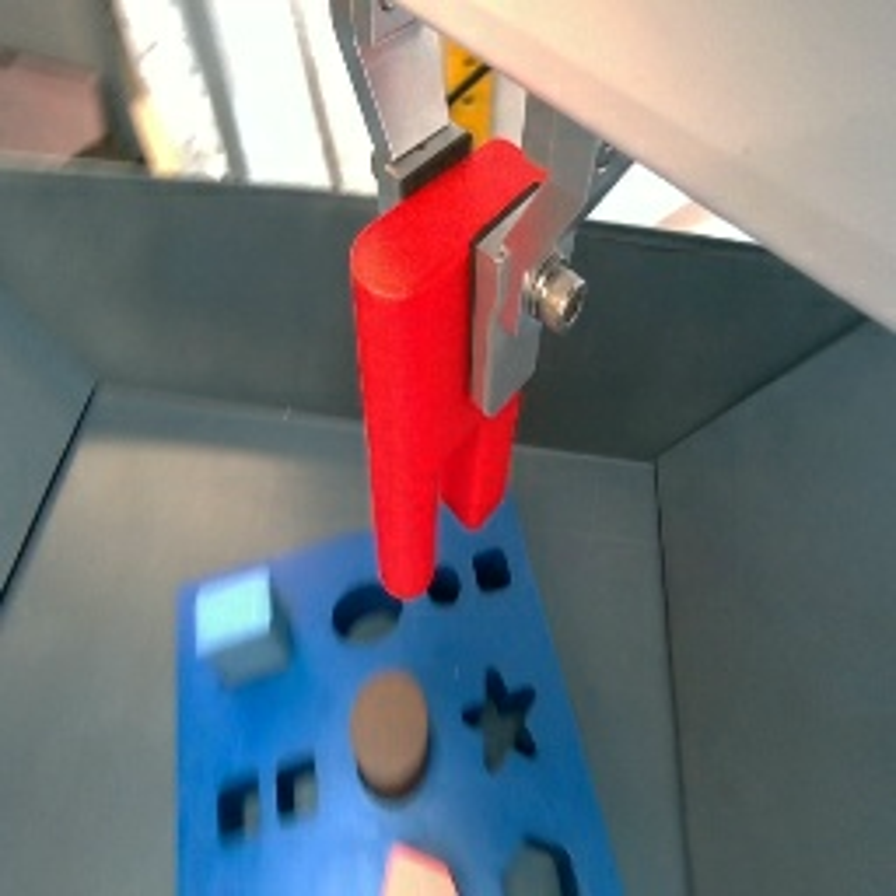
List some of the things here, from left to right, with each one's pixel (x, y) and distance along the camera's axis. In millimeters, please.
light blue cube: [243, 631]; 293 mm
blue shape sorting board: [271, 799]; 305 mm
brown round peg: [390, 726]; 274 mm

